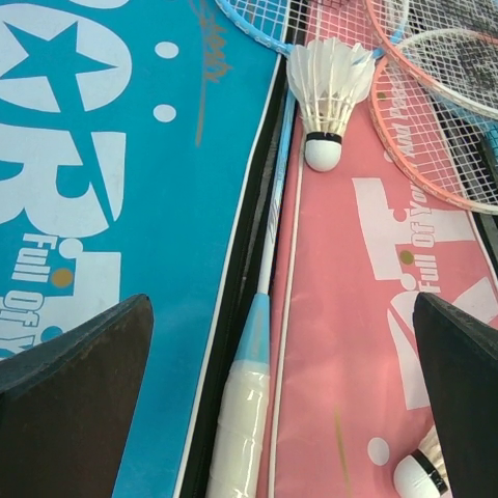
- How much farther forward along the gripper's pointing direction is the pink bag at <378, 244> than the fingertips (mm)?
- Roughly 132 mm.
- Which side would I find the pink bag on relative to my fingers, left or right?
- Right.
- The white shuttlecock at <329, 64> sideways from the fingers: how far (mm)?
- Right 31 mm.
- Measured only along the gripper's pointing direction, how far away from the fingertips is the white shuttlecock at <329, 64> (mm)?
- Roughly 214 mm.
